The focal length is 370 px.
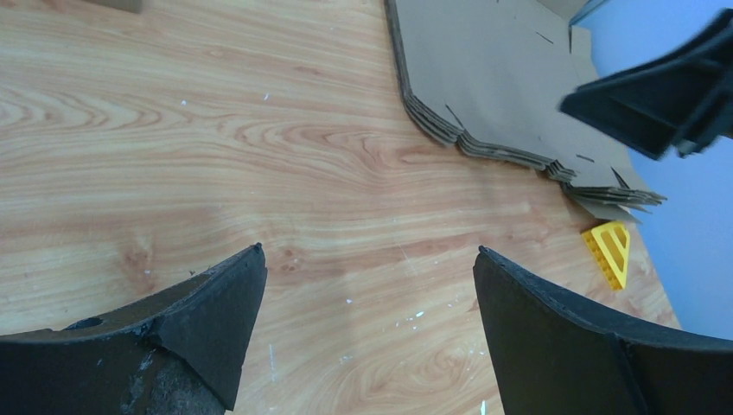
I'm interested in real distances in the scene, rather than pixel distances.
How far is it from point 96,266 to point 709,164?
0.862 meters

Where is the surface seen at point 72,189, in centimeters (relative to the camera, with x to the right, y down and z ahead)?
(-16.6, -1.2, 20.3)

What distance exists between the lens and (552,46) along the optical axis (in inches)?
27.74

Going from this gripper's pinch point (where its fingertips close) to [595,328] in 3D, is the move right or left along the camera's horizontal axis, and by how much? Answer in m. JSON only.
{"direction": "right", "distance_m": 0.045}

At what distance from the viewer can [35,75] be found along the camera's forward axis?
21.1 cm

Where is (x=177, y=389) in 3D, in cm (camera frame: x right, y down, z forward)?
(-4.3, 3.9, 8.1)

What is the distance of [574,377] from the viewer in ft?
0.251

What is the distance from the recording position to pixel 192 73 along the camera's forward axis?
268mm

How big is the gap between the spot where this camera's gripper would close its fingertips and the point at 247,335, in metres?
0.053

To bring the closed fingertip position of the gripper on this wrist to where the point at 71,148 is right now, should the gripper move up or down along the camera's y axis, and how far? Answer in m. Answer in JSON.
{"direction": "up", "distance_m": 0.053}

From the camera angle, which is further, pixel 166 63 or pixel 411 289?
pixel 411 289

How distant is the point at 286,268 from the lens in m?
0.260

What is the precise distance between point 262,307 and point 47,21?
0.218 m

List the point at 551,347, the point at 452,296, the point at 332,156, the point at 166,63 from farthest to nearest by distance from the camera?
the point at 452,296 > the point at 332,156 > the point at 166,63 > the point at 551,347

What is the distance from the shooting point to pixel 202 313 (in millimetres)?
92

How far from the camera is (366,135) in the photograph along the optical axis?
35.0cm

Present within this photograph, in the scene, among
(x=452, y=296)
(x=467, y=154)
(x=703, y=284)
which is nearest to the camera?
(x=452, y=296)

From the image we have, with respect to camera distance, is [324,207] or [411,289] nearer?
[324,207]

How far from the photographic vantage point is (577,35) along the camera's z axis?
2.487 ft

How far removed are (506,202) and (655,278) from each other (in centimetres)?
41.4

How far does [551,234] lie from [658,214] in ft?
1.218

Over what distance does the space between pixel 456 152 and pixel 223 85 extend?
25.7 centimetres

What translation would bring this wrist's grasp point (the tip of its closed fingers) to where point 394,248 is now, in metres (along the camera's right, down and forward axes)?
(0.020, 0.015, 0.174)

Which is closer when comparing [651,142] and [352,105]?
[651,142]

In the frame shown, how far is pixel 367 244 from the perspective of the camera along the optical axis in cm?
30.8

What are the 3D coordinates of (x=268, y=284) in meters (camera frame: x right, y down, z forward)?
(-0.070, 0.049, 0.249)

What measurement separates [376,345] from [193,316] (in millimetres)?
212
